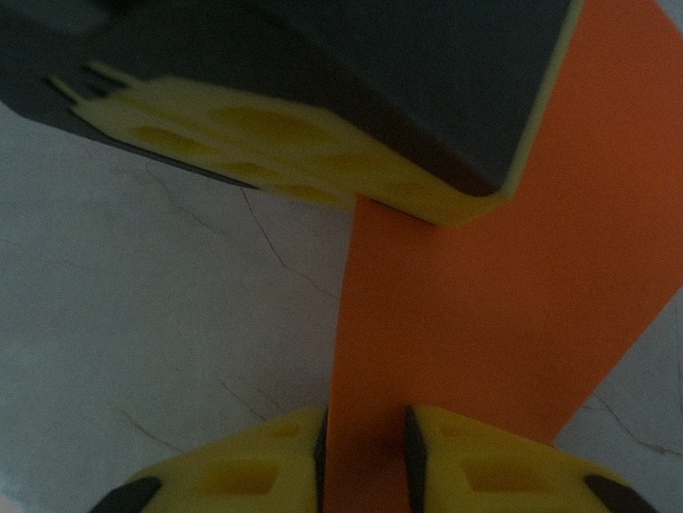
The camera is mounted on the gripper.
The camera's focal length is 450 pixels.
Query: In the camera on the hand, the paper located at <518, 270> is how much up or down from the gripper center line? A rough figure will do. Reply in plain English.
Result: Viewed through the wrist-mounted camera, the paper located at <518, 270> is displaced vertically from the gripper's boresight by 2 cm up.
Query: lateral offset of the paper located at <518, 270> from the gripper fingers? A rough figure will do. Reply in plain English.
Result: Taken left-right from the claw, the paper located at <518, 270> is located 4 cm to the right.
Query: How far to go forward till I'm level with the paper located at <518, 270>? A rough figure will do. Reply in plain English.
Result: For the fingertips to be even with the paper located at <518, 270>, the arm must advance 3 cm.
